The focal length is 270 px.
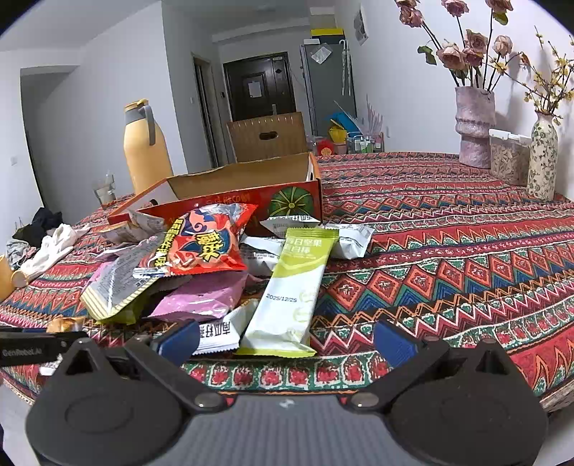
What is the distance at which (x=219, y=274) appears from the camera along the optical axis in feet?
0.757

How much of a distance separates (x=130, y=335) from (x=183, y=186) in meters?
0.406

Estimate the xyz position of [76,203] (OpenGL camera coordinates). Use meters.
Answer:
(-3.032, 0.798, -2.887)

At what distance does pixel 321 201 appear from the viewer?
1.058ft

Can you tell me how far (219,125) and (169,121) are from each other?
1.423m

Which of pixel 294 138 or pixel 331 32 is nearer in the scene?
pixel 294 138

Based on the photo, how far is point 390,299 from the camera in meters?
0.212

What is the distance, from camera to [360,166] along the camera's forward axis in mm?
645

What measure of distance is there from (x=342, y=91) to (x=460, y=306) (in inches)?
124.55

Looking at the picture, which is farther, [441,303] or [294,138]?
[294,138]

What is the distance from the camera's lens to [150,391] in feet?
0.177

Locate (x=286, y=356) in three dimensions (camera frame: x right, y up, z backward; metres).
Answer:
(-0.001, -0.062, -0.162)

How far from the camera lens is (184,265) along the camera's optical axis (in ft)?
0.685

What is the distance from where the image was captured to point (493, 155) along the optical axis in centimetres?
48.0

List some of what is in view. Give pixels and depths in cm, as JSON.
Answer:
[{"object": "pink packet", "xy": [205, 299], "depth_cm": 19.6}, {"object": "striped yellow packet", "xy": [115, 287], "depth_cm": 21.2}, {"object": "long green-and-white bar packet", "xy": [292, 294], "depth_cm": 20.2}, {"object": "open red cardboard box", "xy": [230, 195], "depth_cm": 31.8}, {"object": "red chip bag", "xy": [205, 244], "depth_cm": 23.8}]

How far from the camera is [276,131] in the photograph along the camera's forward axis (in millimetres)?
1249

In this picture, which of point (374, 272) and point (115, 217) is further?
point (115, 217)

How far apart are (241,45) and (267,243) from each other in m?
5.049
